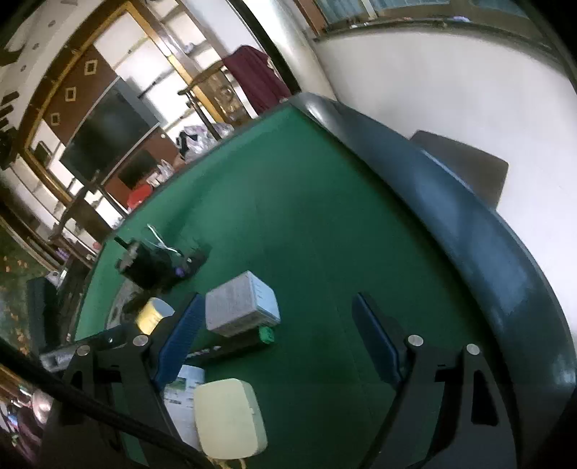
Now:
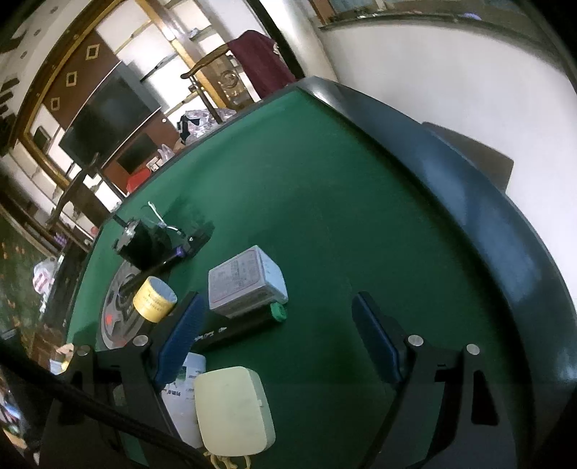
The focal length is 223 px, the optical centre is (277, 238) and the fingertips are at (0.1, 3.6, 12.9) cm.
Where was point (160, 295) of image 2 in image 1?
[161, 315]
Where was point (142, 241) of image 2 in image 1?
[144, 261]
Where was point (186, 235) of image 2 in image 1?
[185, 256]
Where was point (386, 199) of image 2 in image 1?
[376, 222]
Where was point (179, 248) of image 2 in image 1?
[178, 269]
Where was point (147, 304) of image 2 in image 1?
[150, 324]
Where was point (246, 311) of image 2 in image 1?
[241, 331]
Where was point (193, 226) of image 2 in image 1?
[191, 247]
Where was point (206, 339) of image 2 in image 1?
[203, 355]
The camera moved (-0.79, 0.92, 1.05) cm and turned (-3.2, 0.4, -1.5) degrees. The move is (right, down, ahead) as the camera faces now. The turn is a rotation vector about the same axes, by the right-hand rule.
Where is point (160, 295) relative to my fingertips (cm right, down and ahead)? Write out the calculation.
Match in image 1: (161, 315)
Lens distortion: too large to triangulate
Depth by eye ≈ 19.1 cm
Right of the camera ≈ -11.5 cm
Down from the camera ≈ 5.5 cm
Offset = (right, down, depth) − fingertips = (-11.5, 5.5, 19.1) − (0.1, 3.6, 12.9) = (-11.6, 1.9, 6.2) cm
Would the fingertips close on that exact spot? no
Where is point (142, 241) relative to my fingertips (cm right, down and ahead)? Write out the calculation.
Match in image 1: (144, 261)
Lens distortion: too large to triangulate
Depth by eye ≈ 25.9 cm
Right of the camera ≈ -18.0 cm
Down from the camera ≈ 0.4 cm
Offset = (right, down, depth) − fingertips = (-18.0, 0.4, 25.9) − (0.1, 3.6, 12.9) = (-18.1, -3.2, 13.0) cm
Would the fingertips close on that exact spot? no
